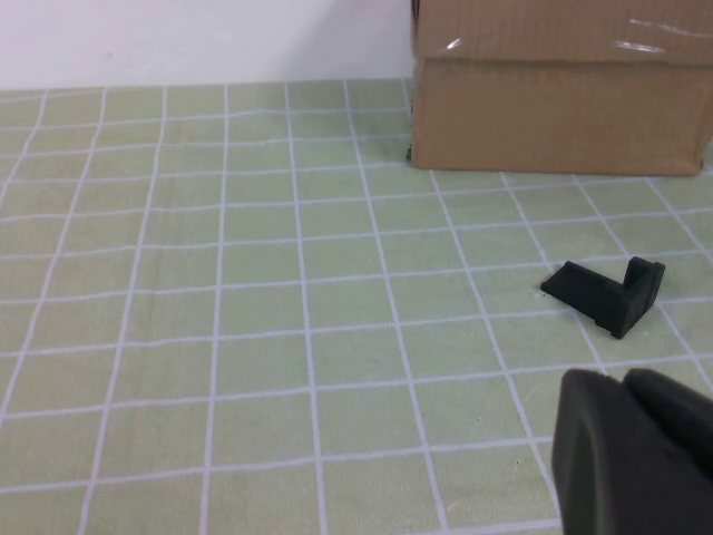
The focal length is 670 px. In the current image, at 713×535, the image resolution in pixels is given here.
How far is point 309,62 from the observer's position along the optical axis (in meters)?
0.567

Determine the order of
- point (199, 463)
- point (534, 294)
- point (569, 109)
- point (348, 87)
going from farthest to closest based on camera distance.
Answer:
point (348, 87), point (569, 109), point (534, 294), point (199, 463)

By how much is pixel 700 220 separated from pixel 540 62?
0.469 feet

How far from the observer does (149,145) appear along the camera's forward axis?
19.98 inches

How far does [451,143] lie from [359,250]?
0.111 metres

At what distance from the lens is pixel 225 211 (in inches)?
17.56

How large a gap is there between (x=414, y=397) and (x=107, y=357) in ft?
0.520

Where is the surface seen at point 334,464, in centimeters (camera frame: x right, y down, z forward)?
(-0.8, 8.1, 30.1)

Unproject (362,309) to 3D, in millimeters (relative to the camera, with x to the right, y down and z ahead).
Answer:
(6, 15, 376)

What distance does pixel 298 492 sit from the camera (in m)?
0.291

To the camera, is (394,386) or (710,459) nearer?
(710,459)

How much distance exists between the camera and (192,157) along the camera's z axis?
496mm

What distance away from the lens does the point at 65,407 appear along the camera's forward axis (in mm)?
325

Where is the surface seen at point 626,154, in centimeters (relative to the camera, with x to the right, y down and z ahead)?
(18.4, -8.6, 45.9)

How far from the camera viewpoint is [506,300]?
1.249 feet

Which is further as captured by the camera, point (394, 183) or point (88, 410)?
point (394, 183)

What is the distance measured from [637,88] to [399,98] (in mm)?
197

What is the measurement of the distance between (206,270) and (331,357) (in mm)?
102

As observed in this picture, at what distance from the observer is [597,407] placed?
9.4cm

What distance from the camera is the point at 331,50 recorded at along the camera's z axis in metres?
0.562

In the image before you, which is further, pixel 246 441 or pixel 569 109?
pixel 569 109

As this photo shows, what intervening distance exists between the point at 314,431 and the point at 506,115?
0.827 feet

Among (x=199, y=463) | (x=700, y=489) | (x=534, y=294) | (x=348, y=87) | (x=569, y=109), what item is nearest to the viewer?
(x=700, y=489)
